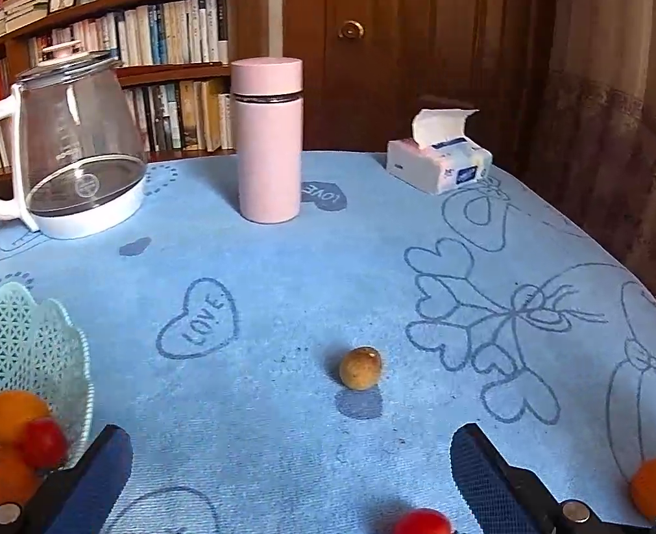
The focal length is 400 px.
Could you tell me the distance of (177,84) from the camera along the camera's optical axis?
101.0 centimetres

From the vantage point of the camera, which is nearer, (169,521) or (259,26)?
(169,521)

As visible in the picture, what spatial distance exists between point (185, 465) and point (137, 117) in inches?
46.02

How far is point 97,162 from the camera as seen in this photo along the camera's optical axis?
1.124 feet

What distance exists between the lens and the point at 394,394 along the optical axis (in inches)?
9.25

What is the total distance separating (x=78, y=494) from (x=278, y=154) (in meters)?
0.336

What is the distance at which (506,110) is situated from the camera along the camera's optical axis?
1.124 meters

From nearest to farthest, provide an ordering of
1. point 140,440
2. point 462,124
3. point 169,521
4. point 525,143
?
point 169,521
point 140,440
point 462,124
point 525,143

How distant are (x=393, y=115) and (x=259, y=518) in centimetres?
120.2

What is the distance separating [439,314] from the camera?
0.300 meters

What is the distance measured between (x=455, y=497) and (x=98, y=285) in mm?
303

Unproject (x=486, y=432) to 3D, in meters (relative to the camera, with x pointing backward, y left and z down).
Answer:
(-0.213, -0.099, 0.097)

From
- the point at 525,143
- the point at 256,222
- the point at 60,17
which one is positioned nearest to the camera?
the point at 256,222

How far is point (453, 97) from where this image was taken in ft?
3.703

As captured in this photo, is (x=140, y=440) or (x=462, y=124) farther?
(x=462, y=124)

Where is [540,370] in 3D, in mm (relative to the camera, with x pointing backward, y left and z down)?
(-257, -158, 70)

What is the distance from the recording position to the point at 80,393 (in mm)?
165

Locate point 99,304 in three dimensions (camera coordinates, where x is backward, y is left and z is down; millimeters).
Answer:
(-273, 177, 25)

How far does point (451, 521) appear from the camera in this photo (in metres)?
0.166

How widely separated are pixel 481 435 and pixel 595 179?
0.965 meters

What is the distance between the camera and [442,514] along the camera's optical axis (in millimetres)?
153

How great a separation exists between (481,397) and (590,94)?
0.908m

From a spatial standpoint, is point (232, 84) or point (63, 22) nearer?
point (232, 84)
